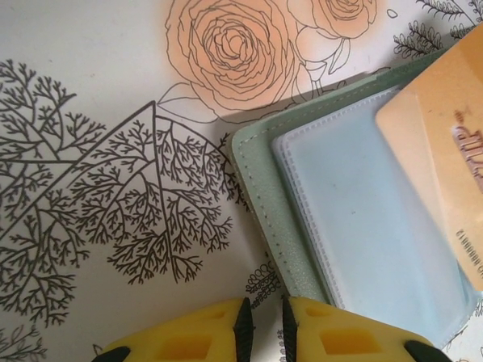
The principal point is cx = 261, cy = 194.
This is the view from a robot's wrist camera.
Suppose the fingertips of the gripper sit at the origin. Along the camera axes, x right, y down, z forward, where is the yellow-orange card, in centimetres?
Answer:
[6.1, -5.7, 1.1]
